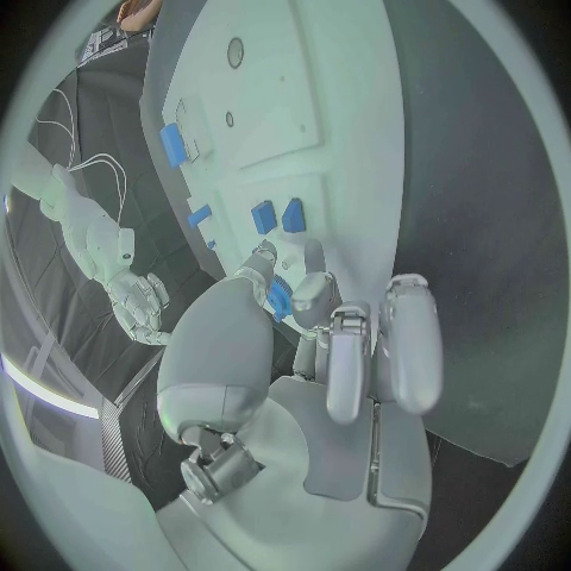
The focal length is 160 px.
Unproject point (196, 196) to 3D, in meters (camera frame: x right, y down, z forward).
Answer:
(-0.173, -0.136, 0.262)

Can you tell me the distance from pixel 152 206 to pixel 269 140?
43.26 inches

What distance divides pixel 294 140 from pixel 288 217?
0.151 feet

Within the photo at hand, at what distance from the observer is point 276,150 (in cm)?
10.9

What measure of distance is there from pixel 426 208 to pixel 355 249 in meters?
0.059

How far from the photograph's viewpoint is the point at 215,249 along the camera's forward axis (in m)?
0.324

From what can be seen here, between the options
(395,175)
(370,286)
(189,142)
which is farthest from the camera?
(189,142)

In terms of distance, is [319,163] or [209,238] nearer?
[319,163]

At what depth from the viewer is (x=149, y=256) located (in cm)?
82.8

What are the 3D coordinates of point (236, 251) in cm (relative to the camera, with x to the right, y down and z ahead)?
(-9.1, -4.9, 27.3)

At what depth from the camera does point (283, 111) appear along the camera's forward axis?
8.6cm

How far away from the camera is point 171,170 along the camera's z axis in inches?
12.73

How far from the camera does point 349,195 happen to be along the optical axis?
101 mm

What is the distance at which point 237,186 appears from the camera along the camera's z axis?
6.98 inches

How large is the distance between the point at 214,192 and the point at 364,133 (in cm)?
21.4

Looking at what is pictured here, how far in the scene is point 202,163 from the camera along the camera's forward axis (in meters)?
0.203

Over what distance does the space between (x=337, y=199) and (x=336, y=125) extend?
0.042 meters

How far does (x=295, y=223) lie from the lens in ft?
0.414

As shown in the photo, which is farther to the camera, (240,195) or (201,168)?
(201,168)

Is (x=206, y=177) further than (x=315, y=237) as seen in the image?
Yes

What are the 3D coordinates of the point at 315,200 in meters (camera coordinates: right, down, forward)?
(0.020, -0.051, 0.114)

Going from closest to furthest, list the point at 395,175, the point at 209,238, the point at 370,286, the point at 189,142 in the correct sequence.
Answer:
1. the point at 395,175
2. the point at 370,286
3. the point at 189,142
4. the point at 209,238

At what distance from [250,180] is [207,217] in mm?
150
